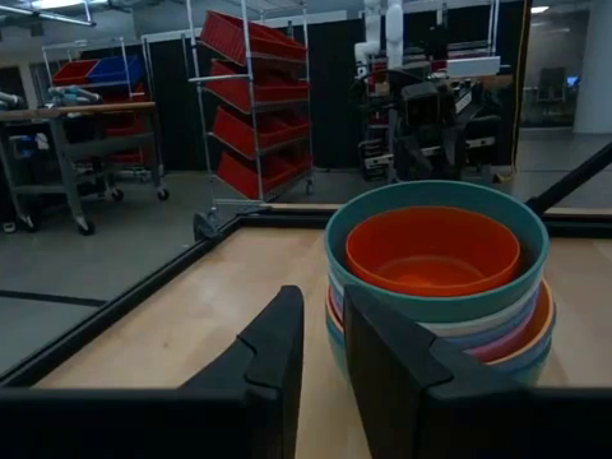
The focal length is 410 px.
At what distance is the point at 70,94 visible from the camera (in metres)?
4.015

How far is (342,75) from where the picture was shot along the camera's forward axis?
4.265 meters

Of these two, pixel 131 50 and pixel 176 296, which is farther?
pixel 131 50

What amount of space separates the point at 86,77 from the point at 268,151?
3.086 metres

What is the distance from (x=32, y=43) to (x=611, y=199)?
258.19 inches

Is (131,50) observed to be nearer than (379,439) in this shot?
No

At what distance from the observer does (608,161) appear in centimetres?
66.2

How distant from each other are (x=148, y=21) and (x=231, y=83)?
3097mm

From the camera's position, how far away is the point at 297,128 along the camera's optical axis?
3.578 meters

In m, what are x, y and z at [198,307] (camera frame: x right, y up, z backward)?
(-0.141, -0.102, -0.532)

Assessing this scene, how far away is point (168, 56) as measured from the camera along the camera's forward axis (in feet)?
15.843

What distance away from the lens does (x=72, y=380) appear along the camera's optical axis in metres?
0.401

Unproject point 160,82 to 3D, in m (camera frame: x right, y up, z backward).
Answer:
(-1.788, 1.798, -4.969)

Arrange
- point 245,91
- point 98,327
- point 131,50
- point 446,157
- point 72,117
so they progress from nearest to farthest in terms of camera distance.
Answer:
point 98,327
point 446,157
point 245,91
point 72,117
point 131,50

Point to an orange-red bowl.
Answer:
[431,250]

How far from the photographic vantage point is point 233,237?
792 millimetres

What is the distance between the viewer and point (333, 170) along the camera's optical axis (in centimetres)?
458.2

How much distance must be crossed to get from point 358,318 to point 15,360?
224.4 cm
